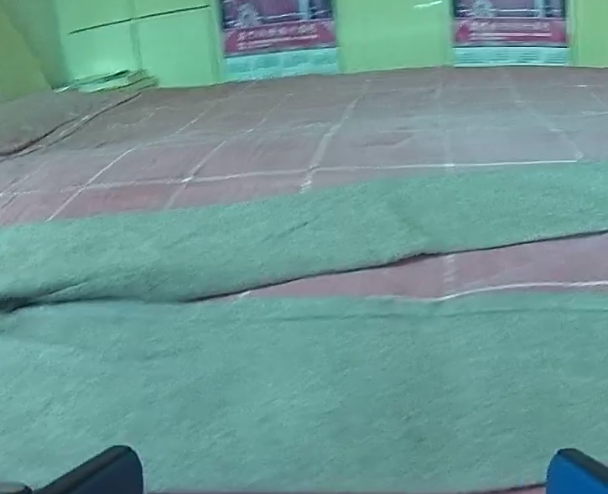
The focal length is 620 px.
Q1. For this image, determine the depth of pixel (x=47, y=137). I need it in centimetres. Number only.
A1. 119.0

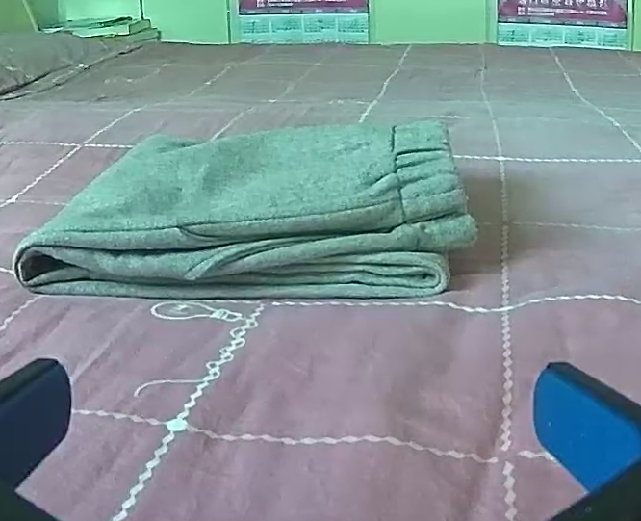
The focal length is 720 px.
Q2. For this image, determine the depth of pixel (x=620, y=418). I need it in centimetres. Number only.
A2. 10.3

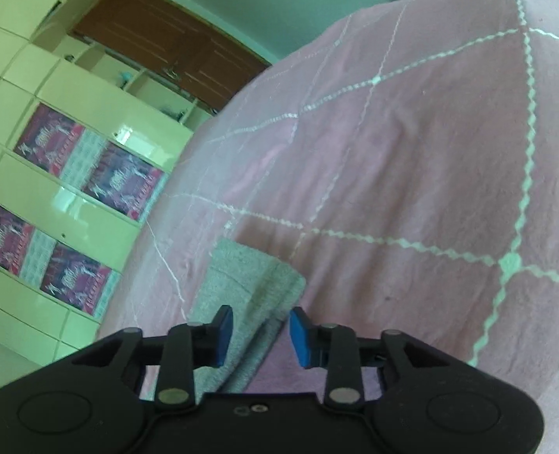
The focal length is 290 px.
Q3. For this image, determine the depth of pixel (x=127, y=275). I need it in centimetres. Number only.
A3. 96.4

